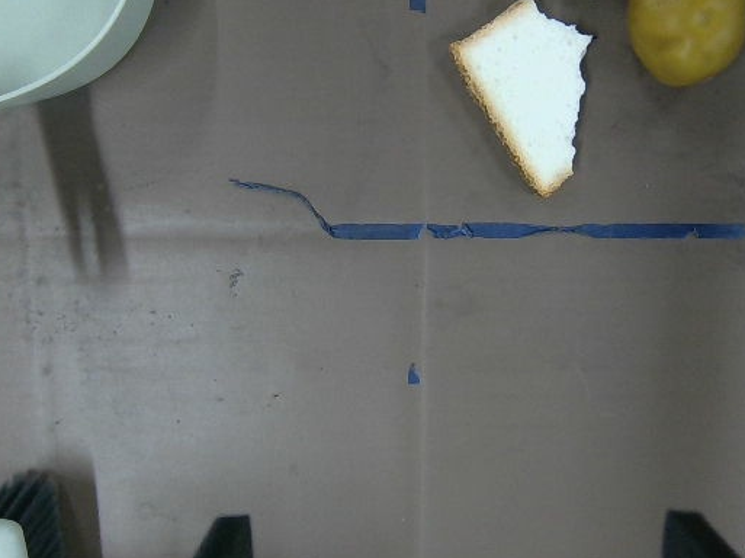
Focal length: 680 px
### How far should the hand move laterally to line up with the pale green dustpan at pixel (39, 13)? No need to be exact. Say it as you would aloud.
Left twenty-four centimetres.

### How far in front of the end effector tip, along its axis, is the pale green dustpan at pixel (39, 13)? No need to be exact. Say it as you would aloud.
Twenty-seven centimetres.

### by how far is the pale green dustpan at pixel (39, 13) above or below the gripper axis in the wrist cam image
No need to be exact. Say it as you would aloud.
Up nineteen centimetres.

